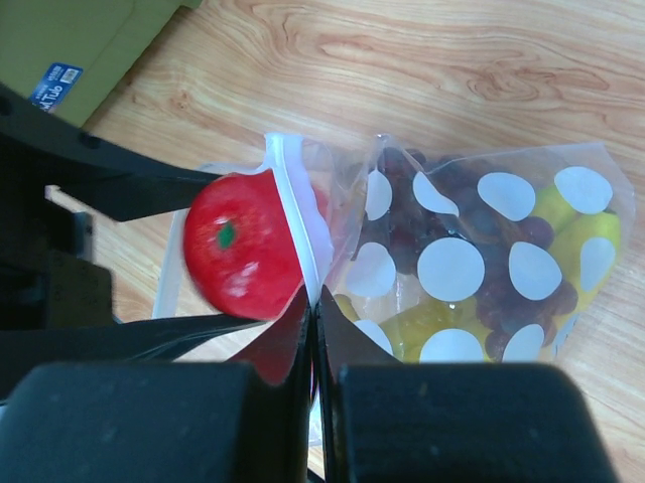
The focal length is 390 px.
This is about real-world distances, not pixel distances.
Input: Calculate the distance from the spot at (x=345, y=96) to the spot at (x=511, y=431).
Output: It comes to 0.314 metres.
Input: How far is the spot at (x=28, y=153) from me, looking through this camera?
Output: The depth is 0.145 metres.
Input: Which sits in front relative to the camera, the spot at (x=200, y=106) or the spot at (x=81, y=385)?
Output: The closer one is the spot at (x=81, y=385).
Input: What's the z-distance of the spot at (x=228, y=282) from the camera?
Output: 0.166 metres, roughly.
